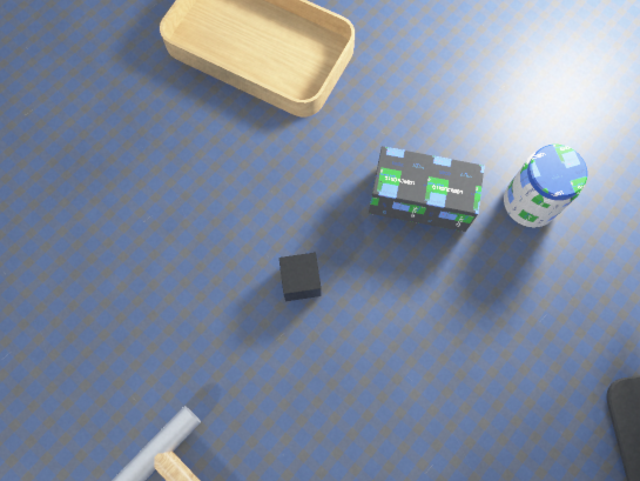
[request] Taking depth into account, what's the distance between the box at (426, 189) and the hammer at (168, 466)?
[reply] roughly 0.427 m
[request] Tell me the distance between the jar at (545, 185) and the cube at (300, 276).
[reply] That's roughly 0.301 m.
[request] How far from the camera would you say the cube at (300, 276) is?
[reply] Approximately 0.727 m.
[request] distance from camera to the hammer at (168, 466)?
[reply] Approximately 0.685 m.
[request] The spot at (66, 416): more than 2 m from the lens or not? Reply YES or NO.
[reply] NO.
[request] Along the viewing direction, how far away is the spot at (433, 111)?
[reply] 0.841 m.
